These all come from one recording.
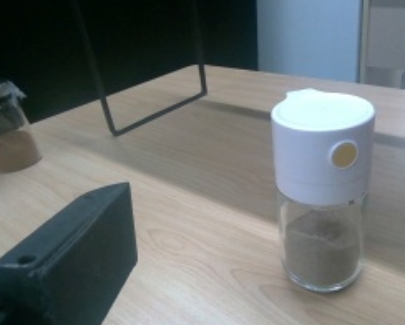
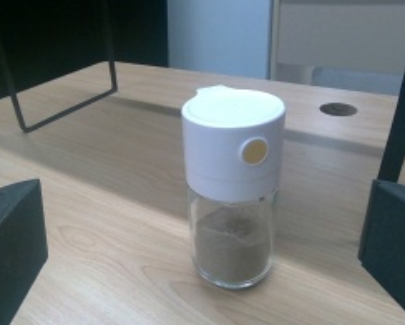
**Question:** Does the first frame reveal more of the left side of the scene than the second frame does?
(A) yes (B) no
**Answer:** A

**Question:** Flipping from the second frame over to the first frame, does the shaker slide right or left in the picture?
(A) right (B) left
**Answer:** A

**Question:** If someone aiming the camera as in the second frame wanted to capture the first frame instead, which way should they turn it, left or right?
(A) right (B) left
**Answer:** B

